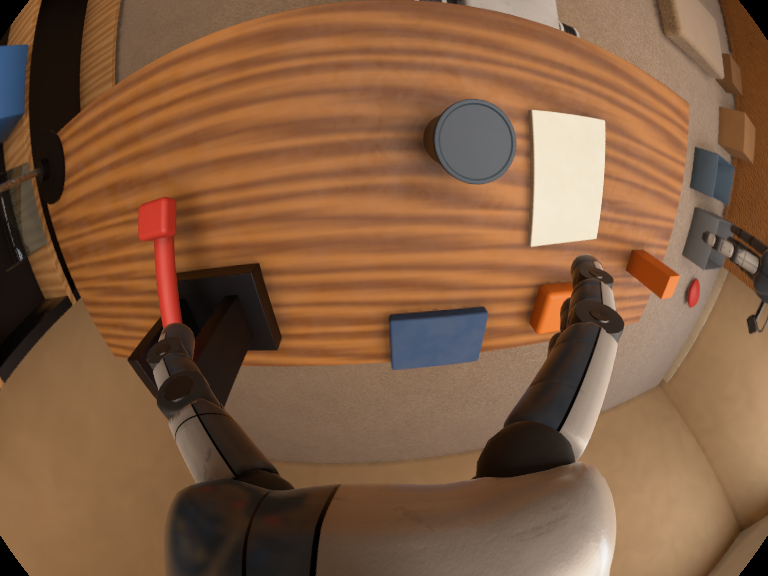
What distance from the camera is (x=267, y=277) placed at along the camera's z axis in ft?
1.580

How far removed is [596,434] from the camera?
2265 mm

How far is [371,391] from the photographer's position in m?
1.791

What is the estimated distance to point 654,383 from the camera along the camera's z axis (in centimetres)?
246.7

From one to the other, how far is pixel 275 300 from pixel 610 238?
74.2 cm

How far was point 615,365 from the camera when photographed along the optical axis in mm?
1980

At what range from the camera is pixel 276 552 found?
1.9cm

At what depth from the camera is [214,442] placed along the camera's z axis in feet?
0.186

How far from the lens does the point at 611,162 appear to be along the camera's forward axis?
383mm

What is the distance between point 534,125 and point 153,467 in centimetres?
261.4

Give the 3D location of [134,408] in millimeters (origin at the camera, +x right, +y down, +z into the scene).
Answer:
(-1706, 824, 1200)

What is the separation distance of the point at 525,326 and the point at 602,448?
3.199m

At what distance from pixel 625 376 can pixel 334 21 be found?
364.0 centimetres

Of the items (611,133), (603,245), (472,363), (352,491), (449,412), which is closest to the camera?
(352,491)

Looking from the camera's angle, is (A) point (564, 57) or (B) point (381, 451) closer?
(A) point (564, 57)

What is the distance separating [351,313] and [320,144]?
1.031 ft

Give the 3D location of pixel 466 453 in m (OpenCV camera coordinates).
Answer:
(0.866, 1.738, 2.443)

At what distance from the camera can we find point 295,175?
39.2cm

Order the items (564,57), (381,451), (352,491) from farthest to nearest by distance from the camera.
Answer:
1. (381,451)
2. (564,57)
3. (352,491)

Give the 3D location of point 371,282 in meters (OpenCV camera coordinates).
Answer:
(-0.023, -0.010, 0.500)

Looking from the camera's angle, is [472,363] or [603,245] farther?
[472,363]

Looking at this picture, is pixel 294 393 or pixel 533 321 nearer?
pixel 533 321

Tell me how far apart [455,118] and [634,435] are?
160.69 inches
